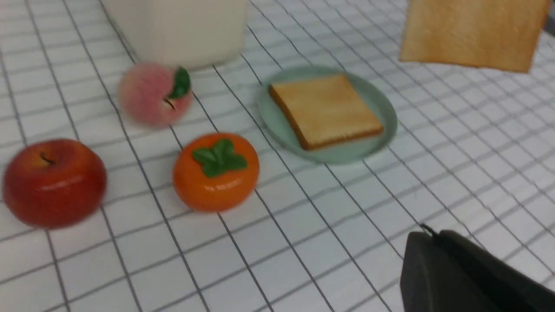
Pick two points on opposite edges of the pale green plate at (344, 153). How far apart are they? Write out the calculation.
Real size ≈ 18.2 cm
Edge pixels: (261, 92), (393, 138)
Size in the image = sqrt((393 - 261)^2 + (138 - 92)^2) = 140 px
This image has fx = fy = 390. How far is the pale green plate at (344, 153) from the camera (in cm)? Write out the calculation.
Distance = focal length * real size / size in the image = 390 * 18.2 / 140 = 50.7 cm
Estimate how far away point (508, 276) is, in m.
0.090
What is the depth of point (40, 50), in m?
0.504
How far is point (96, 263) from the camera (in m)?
0.340
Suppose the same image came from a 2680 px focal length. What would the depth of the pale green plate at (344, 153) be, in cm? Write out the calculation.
Distance = focal length * real size / size in the image = 2680 * 18.2 / 140 = 348.4 cm
